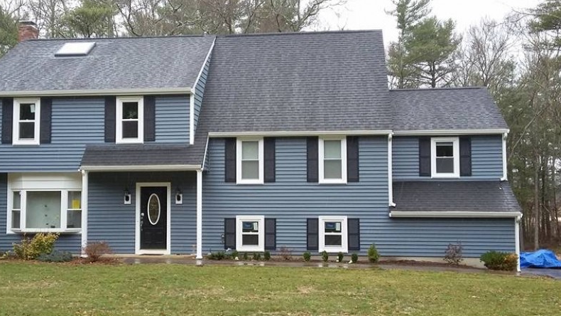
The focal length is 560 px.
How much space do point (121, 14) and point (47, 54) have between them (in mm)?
13197

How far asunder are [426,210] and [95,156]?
33.1 ft

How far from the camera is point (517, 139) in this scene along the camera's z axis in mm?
33920

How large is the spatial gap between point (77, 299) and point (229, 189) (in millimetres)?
8451

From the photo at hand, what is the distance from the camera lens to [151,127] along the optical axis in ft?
57.2

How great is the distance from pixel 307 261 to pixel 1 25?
79.1ft

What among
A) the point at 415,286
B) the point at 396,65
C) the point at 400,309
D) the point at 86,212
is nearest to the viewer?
the point at 400,309

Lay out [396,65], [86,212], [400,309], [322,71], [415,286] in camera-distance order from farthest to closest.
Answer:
[396,65] → [322,71] → [86,212] → [415,286] → [400,309]

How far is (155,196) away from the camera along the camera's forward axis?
1764 centimetres

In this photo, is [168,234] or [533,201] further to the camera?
[533,201]

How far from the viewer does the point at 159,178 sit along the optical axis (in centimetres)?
1755

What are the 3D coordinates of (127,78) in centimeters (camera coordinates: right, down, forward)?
(-489, -253, 1787)

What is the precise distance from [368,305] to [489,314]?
6.42 ft

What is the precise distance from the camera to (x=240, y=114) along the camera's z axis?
18386 mm

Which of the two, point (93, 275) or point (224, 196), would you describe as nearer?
point (93, 275)

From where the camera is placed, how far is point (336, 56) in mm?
20372

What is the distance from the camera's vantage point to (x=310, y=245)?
1757 cm

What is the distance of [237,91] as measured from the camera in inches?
761

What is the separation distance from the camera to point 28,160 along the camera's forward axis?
678 inches

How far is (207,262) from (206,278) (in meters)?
3.56

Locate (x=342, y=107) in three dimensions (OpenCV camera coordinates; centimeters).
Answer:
(200, -164, 1842)

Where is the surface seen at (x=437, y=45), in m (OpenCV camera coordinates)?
(9.08, -6.46, 33.26)

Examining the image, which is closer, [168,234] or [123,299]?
[123,299]
